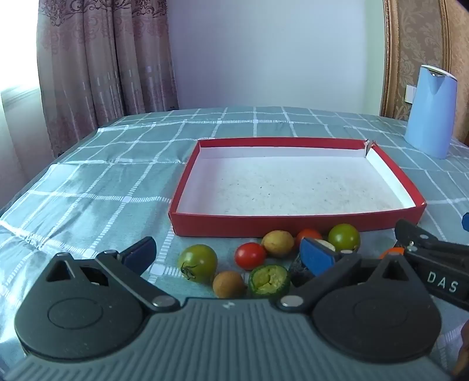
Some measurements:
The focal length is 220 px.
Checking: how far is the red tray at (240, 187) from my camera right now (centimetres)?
30.6
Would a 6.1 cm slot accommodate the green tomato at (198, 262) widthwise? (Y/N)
Y.
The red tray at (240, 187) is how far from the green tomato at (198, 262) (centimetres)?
15.1
